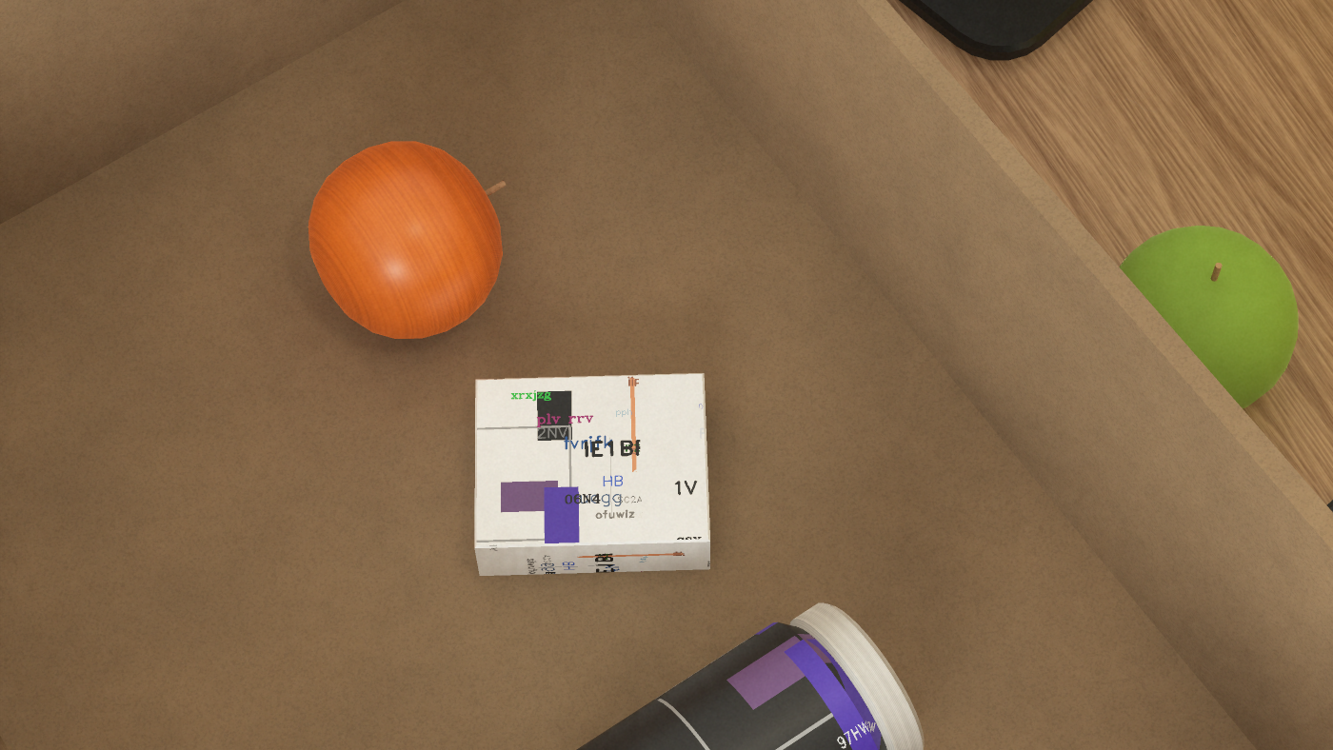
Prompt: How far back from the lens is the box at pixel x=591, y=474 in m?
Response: 1.038 metres

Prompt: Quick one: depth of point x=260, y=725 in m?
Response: 1.023 metres

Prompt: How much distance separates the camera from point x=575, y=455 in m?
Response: 1.041 metres

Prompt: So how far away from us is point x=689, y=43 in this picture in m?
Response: 1.145 metres

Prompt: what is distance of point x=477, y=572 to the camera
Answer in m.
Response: 1.050 metres

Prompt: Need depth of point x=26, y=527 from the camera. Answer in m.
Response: 1.061 metres

